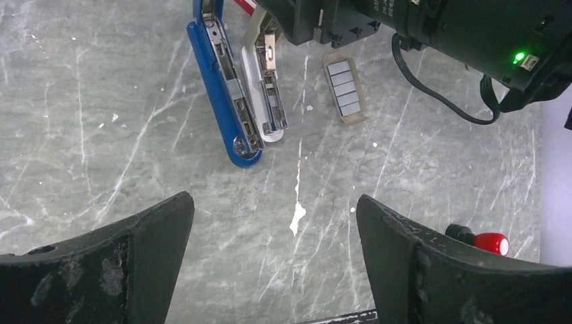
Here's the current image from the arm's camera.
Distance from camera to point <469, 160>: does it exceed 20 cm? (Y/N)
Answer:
Y.
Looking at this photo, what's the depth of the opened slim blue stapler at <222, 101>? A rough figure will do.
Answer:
29 cm.
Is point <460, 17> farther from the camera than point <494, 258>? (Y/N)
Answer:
Y.
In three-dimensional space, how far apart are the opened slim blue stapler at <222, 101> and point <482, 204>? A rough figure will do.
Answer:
49 cm.
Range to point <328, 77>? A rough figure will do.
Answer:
36 cm.
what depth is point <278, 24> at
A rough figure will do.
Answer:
21 cm.
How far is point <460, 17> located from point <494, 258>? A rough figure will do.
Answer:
11 cm.
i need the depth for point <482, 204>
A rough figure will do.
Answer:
51 cm.
